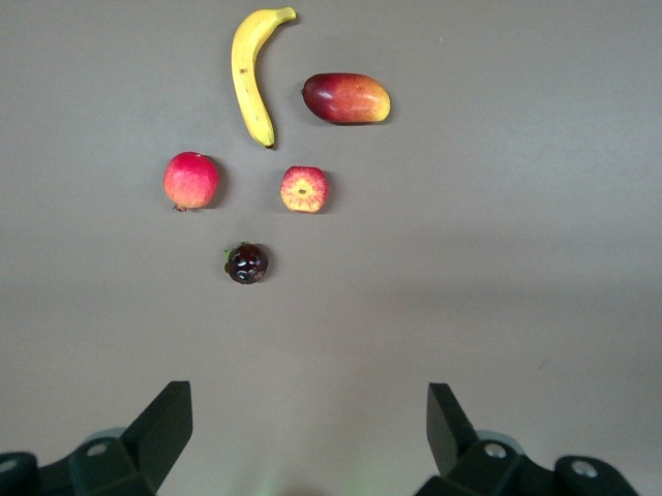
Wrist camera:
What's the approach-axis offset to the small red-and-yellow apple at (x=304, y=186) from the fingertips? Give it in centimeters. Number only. 39
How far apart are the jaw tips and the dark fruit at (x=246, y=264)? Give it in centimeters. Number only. 44
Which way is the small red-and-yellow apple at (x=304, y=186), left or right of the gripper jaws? left
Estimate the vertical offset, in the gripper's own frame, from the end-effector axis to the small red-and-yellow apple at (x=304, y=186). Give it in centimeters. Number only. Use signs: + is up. 12
